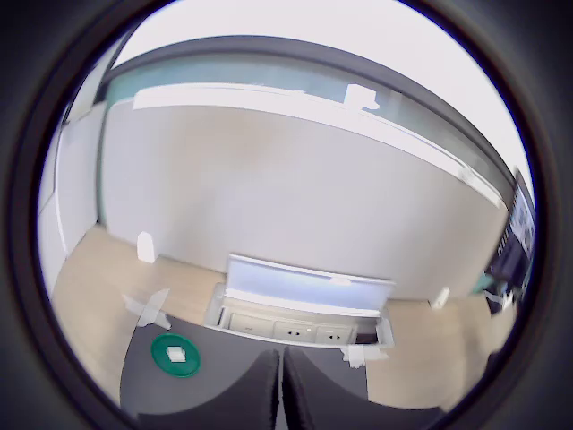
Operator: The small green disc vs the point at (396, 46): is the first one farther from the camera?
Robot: Yes
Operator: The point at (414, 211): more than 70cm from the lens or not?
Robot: No
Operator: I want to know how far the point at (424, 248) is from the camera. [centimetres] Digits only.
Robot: 40.2
